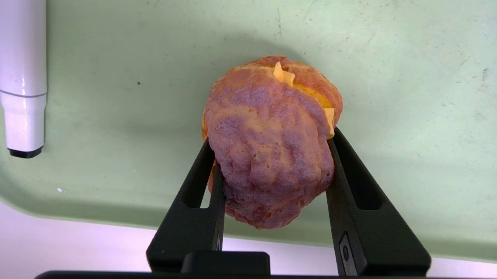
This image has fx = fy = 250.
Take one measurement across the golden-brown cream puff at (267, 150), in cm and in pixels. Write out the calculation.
Real size: about 8.2 cm
Opposite edges: (257, 229), (280, 56)
Size in the image = sqrt((280 - 257)^2 + (229 - 56)^2) = 175 px
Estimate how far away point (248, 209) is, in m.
0.107
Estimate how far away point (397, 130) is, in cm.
14.3
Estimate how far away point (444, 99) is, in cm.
13.6
